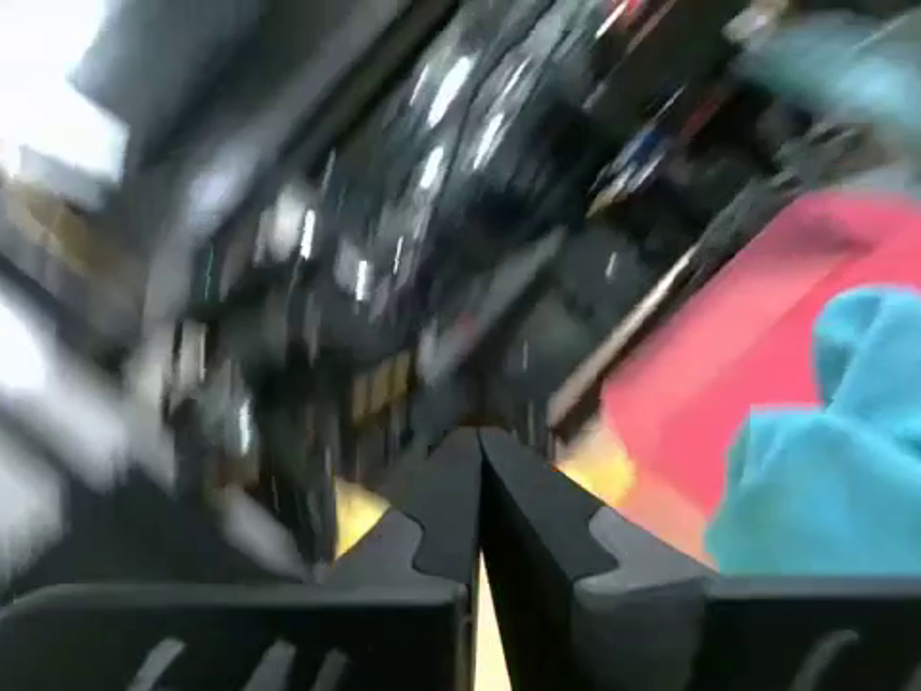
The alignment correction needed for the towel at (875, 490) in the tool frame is 0.20 meters right and 0.11 meters down.
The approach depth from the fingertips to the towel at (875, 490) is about 0.16 meters.
